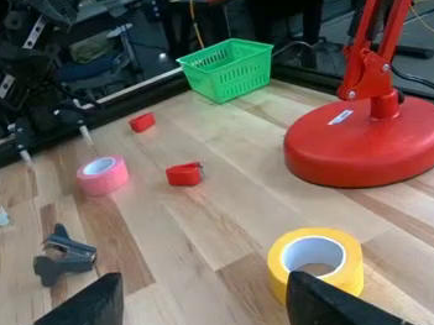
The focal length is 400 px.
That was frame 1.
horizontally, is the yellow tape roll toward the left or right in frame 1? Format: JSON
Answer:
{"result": "right"}
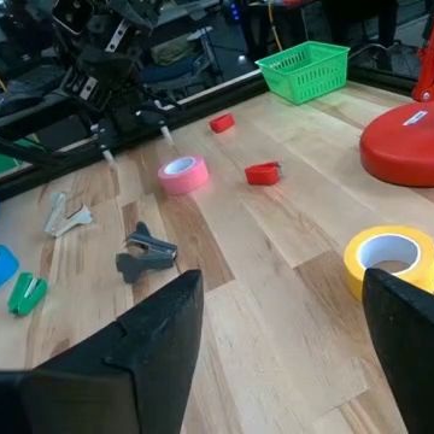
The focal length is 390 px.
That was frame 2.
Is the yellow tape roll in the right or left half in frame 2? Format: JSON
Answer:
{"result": "right"}
